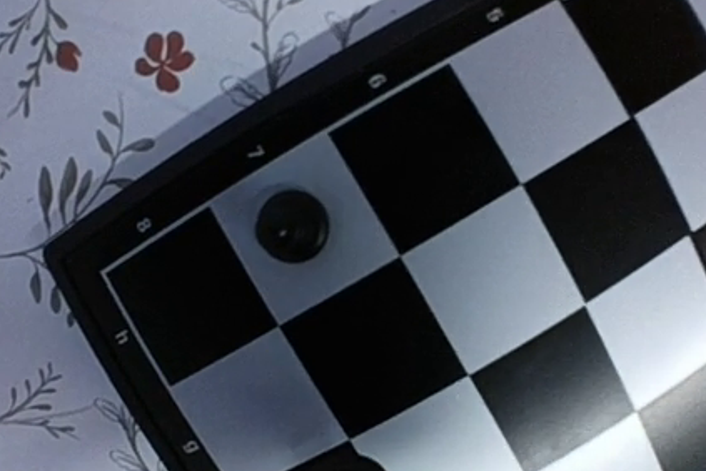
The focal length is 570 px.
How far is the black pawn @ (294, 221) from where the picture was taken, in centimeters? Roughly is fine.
The camera sees the black pawn @ (294, 221) at a depth of 12 cm.

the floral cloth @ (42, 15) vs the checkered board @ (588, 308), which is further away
Comparing how far the floral cloth @ (42, 15) and the checkered board @ (588, 308) are from the camera, the farther is the floral cloth.

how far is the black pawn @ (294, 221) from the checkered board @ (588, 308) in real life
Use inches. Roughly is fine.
Between the checkered board @ (588, 308) and the black pawn @ (294, 221), the distance is 3 in.

